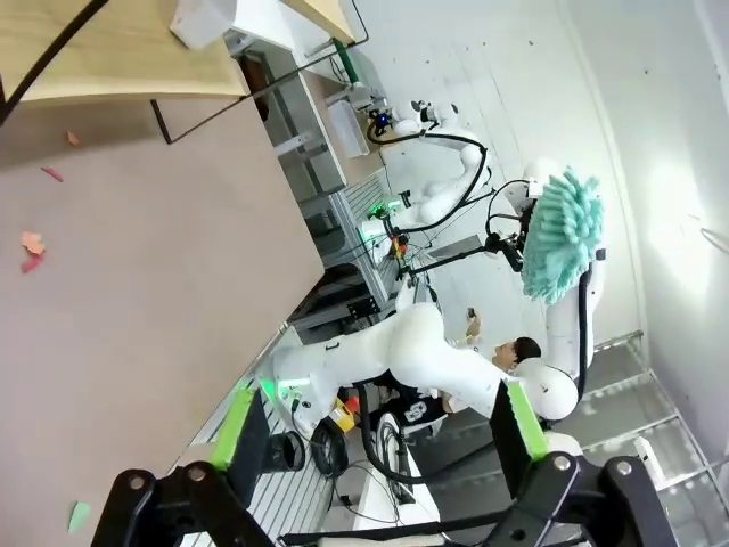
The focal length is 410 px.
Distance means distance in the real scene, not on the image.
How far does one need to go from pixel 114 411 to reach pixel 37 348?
0.377 feet

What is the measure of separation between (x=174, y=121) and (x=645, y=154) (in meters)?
2.77

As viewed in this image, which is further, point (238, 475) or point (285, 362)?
point (285, 362)

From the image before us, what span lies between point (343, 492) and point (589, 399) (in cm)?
262.2

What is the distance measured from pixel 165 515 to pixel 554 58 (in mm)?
3620

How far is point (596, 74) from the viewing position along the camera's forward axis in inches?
96.64

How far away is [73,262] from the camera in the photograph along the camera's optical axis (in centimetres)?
37.5

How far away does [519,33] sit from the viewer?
8.938 ft

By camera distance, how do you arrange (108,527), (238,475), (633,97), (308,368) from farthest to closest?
(633,97) > (308,368) > (238,475) > (108,527)

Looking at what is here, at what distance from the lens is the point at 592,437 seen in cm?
258.5

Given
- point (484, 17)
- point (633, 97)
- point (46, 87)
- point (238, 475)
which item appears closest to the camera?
point (238, 475)

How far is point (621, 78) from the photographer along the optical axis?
2.16 m

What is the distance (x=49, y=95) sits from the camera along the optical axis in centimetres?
21.6

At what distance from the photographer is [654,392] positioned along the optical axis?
2595 millimetres

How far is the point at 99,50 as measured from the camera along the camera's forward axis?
26.8 cm

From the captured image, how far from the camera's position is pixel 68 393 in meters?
0.33

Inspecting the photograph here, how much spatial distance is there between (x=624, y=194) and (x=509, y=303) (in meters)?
1.43

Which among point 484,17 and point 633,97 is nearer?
point 633,97

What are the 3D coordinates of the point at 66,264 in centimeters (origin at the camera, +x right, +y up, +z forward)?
(-33.6, 3.1, 36.4)

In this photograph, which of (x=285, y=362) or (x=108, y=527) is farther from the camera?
(x=285, y=362)

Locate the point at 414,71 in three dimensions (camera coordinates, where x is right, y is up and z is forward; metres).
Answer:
(0.341, 1.814, 3.021)

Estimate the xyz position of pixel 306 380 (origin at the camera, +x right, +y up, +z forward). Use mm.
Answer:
(-151, -201, 927)

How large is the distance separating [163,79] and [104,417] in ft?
1.21
